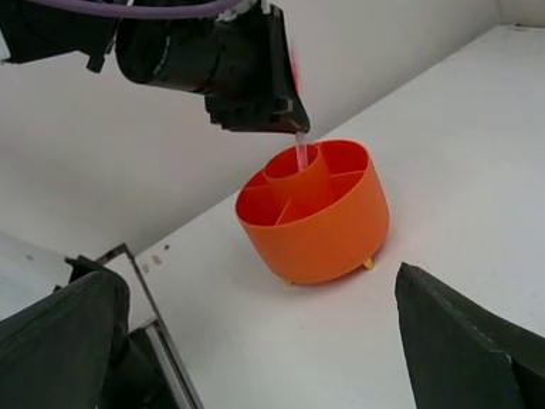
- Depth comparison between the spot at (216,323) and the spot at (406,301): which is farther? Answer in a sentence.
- I think the spot at (216,323).
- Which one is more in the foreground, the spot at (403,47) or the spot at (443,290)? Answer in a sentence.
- It's the spot at (443,290).
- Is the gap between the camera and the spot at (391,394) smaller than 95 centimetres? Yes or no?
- Yes.
